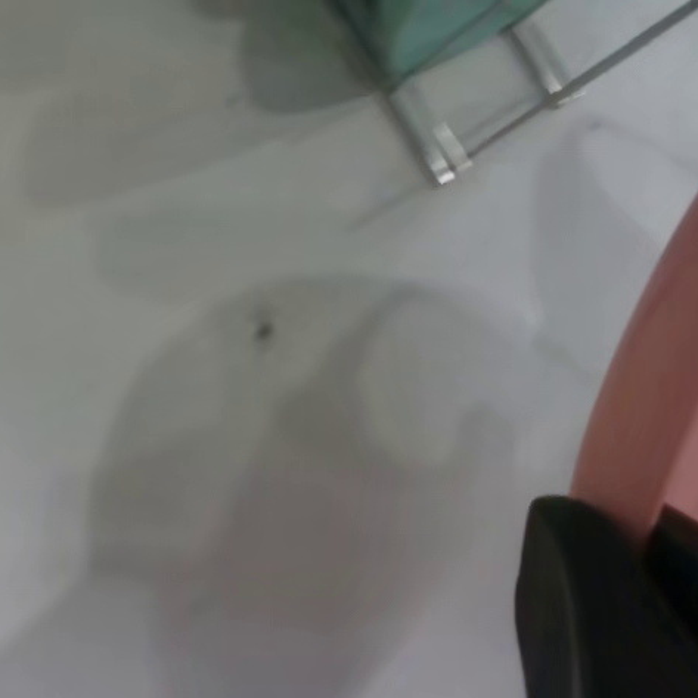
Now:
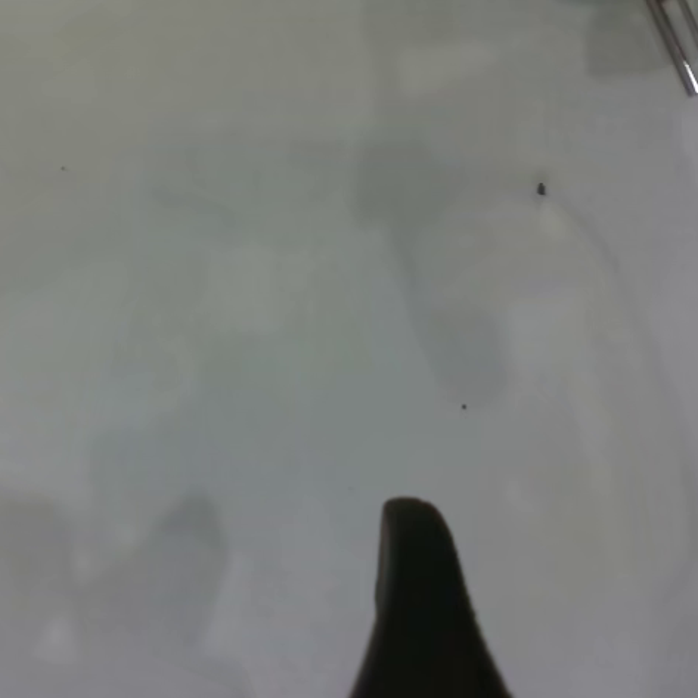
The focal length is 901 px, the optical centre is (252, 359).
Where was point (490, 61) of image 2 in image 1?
[177, 189]
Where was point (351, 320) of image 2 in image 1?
[25, 528]
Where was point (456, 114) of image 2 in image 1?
[141, 256]
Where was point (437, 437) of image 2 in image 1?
[157, 642]
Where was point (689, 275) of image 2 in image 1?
[453, 377]
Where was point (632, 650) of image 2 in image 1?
out of view
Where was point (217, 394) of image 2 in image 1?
out of view
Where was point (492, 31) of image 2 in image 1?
[175, 157]
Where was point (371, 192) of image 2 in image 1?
[36, 368]
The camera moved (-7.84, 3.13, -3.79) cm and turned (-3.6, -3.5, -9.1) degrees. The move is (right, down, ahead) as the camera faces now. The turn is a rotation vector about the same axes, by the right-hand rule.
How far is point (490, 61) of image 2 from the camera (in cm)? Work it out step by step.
Same point in image 1: (177, 189)
Lens distortion: small
Corrected for the turn = (177, 189) rotated by (3.6, 3.5, 9.1) degrees = (264, 125)
Disparity in x = 264 - 490 = -226 px
Pixels from centre = 264 - 252 = 12 px
Depth = (focal length * move right - pixels from centre * move ahead) / disparity = (901 * (-7.84) - 12 * (-3.79)) / (-226) = (-7063.84 - (-45.48)) / (-226) = -7018.36 / (-226) = 31.1 cm
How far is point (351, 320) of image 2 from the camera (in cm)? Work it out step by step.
Same point in image 1: (25, 528)
Lens distortion: small
Corrected for the turn = (25, 528) rotated by (3.6, 3.5, 9.1) degrees = (65, 436)
Disparity in x = 65 - 351 = -286 px
Pixels from centre = 65 - 252 = -187 px
Depth = (focal length * move right - pixels from centre * move ahead) / disparity = (901 * (-7.84) - (-187) * (-3.79)) / (-286) = (-7063.84 - 708.73) / (-286) = -7772.57 / (-286) = 27.2 cm
